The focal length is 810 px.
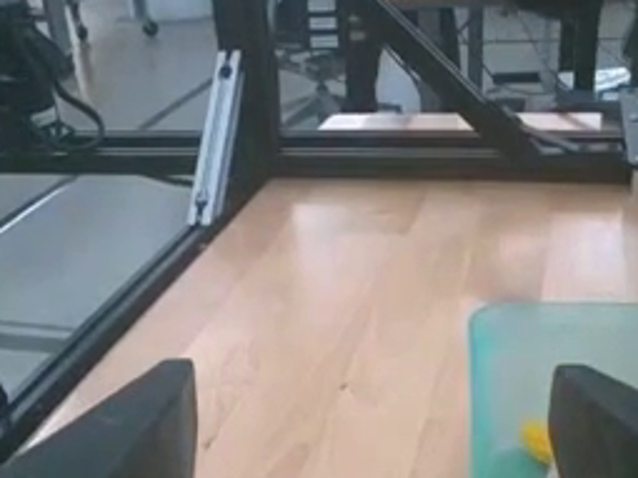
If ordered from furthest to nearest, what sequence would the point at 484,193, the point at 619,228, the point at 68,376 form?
the point at 484,193
the point at 619,228
the point at 68,376

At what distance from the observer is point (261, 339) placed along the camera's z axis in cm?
46.1

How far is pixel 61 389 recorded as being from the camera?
1.397 feet

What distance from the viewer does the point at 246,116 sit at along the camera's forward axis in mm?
677

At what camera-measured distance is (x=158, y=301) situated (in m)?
0.52

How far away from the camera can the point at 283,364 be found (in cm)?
43.4

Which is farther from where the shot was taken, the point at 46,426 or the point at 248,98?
the point at 248,98

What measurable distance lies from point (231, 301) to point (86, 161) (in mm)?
319

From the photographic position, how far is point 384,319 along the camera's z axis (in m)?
0.47

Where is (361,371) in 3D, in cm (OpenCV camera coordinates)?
(2.2, 6.9, 42.0)

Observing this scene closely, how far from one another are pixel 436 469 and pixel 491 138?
351 millimetres

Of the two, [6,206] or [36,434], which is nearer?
[36,434]

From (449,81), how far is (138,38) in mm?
5028

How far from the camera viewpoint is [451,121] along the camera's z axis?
0.72m

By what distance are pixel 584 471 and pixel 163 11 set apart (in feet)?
17.91

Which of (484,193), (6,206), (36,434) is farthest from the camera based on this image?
(6,206)

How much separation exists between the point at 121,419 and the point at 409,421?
0.31 meters

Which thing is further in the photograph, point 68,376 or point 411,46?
point 411,46

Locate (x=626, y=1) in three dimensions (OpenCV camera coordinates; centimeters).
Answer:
(9.8, -7.6, 26.5)

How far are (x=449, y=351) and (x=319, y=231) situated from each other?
0.613ft

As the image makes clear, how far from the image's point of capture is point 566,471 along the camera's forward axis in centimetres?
10.1

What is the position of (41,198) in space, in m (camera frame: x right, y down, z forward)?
(-1.133, -0.161, 3.276)

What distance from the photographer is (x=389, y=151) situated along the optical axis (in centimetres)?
67.7
